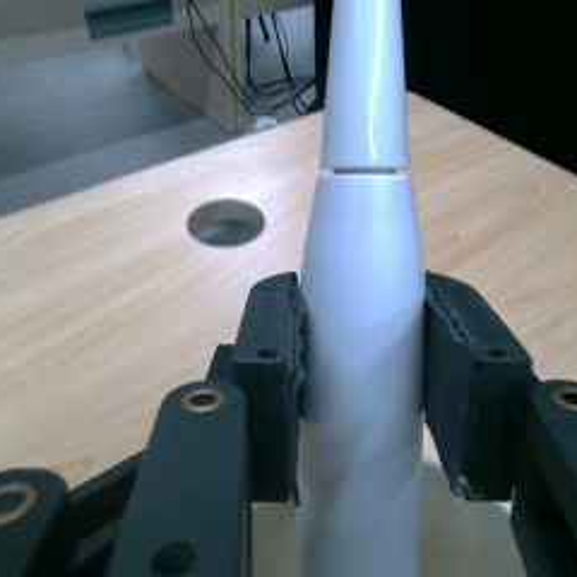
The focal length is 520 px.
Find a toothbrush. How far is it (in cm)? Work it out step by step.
Pixel: (364, 270)
Endpoints: (301, 287), (424, 289)
Apparent size = √((424 − 301)² + (289 − 287)²) = 123 px
Physical size ≈ 2.2 cm
Depth = focal length × physical size ÷ apparent size = 520 × 2.2 ÷ 123 = 9.3 cm
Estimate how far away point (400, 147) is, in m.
0.094
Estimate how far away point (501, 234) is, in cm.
33.7
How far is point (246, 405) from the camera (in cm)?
7.0
